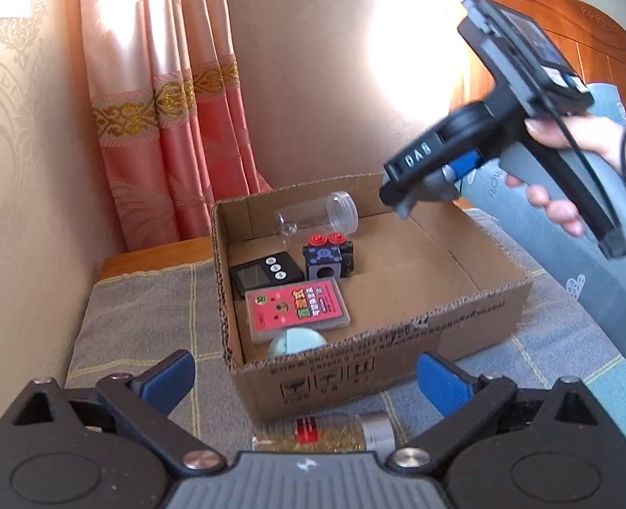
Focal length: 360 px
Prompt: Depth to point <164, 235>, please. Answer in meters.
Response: 0.538

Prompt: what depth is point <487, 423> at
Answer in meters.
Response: 0.069

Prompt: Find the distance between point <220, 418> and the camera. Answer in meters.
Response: 0.257

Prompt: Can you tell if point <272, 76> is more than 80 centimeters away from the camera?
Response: Yes.

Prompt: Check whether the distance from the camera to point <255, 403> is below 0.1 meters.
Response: No.

